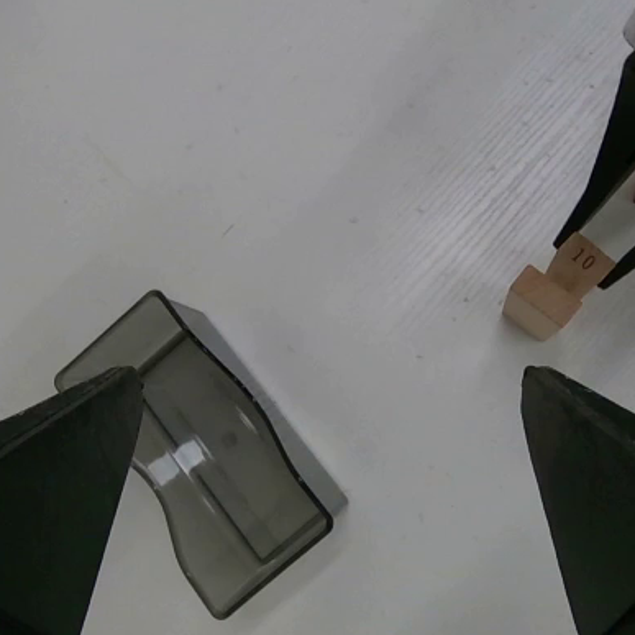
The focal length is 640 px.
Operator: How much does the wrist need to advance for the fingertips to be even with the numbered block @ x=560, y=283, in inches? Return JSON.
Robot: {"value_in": 4.8}
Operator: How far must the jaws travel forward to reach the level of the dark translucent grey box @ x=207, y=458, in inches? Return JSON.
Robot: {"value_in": 3.9}
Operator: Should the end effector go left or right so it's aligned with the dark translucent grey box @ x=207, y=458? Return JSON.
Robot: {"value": "left"}
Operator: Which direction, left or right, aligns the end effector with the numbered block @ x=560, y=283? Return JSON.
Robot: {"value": "right"}
